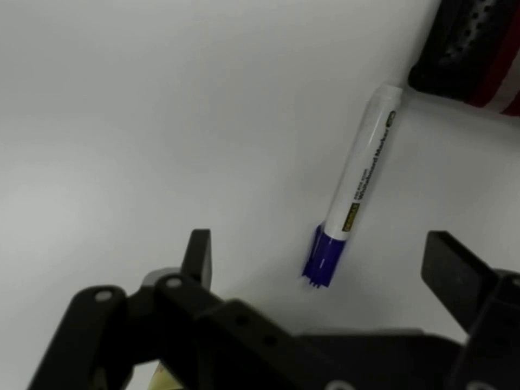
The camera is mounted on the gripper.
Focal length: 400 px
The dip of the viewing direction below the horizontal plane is 69 deg.
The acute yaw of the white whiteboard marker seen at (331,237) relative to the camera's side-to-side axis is 73 deg.
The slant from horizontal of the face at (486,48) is 15 deg.
